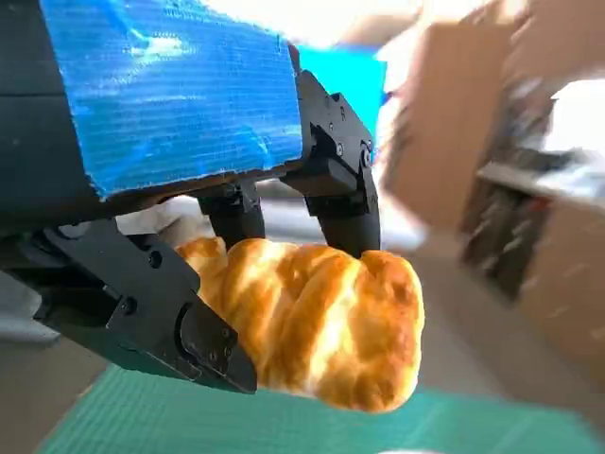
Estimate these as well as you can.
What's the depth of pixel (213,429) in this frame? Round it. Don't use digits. thirty-six centimetres
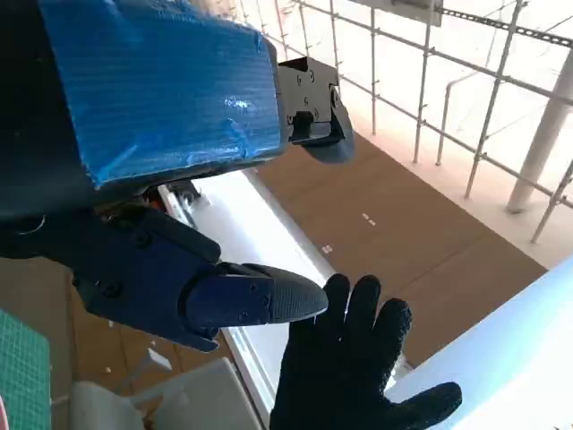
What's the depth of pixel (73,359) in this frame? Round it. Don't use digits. one hundred eighty-two centimetres
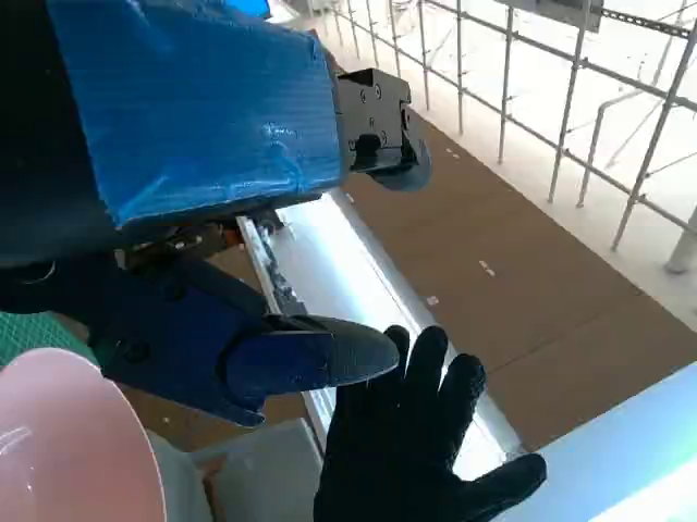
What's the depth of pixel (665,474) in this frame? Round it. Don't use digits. ninety centimetres
